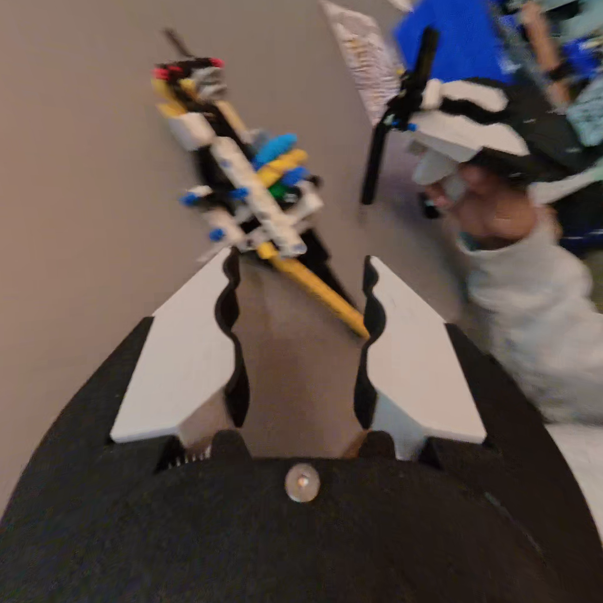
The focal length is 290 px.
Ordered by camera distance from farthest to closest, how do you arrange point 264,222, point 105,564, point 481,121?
point 481,121 > point 264,222 > point 105,564

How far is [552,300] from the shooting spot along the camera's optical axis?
307mm

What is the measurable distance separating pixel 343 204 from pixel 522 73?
33.0 cm

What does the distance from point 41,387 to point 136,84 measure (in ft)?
0.532

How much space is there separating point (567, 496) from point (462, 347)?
0.119 feet

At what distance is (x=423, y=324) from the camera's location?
91 millimetres

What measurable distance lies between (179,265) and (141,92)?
0.103 m

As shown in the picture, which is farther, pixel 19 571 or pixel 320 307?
pixel 320 307

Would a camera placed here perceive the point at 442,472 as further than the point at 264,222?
No

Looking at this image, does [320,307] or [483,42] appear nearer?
[320,307]

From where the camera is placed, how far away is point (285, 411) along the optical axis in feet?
0.619

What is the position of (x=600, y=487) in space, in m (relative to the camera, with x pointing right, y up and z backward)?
(0.212, -0.130, -0.213)

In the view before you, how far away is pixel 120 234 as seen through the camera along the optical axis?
14.6cm

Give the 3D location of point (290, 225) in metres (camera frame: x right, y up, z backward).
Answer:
(-0.006, 0.043, -0.161)

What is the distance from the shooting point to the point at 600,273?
11.073ft

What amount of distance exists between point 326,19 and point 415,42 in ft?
0.531

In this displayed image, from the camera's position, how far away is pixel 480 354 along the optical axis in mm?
82

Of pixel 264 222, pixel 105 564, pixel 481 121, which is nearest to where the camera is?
pixel 105 564

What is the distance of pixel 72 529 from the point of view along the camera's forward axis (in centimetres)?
5.1

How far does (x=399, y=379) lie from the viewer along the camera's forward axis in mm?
74

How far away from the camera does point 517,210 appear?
255 millimetres

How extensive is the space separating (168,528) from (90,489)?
0.75 inches

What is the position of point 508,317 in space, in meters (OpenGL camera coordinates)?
(0.241, -0.017, -0.337)
